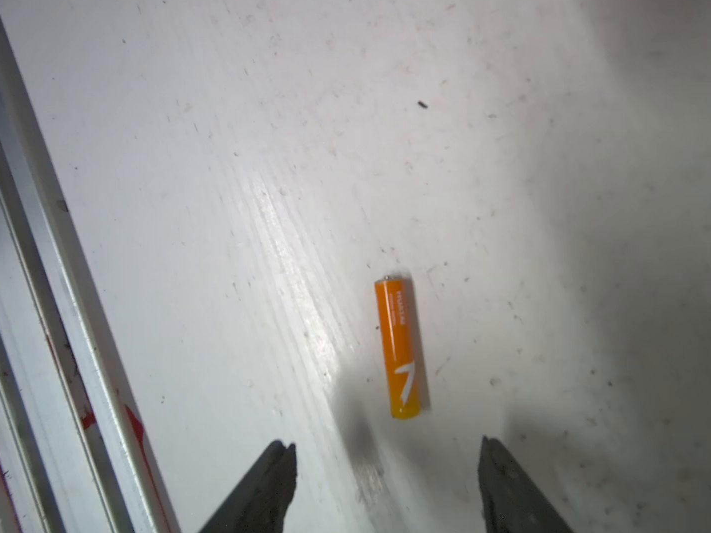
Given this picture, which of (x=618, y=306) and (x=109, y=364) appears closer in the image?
(x=618, y=306)

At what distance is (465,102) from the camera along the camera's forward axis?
11.3 centimetres

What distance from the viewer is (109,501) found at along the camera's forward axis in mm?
145

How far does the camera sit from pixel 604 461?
10.3 centimetres

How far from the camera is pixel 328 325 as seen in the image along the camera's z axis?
0.124 meters

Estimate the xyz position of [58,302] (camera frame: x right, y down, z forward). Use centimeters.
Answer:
(-12.1, 1.4, 15.0)

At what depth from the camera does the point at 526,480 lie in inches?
2.88

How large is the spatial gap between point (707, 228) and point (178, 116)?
0.621ft

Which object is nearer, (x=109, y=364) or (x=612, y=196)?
(x=612, y=196)

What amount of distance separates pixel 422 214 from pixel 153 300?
0.110m

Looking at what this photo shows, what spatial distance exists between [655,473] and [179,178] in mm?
193

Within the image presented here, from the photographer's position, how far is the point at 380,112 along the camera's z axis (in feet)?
0.391

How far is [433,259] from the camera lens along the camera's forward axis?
11.5cm

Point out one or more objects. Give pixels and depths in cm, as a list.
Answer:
- aluminium rail (38, 280): 15.3 cm

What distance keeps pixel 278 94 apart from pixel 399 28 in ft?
0.162

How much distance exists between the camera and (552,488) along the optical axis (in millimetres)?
107

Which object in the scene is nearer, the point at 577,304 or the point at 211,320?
the point at 577,304

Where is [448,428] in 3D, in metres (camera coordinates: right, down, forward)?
(0.033, 0.052, 0.114)
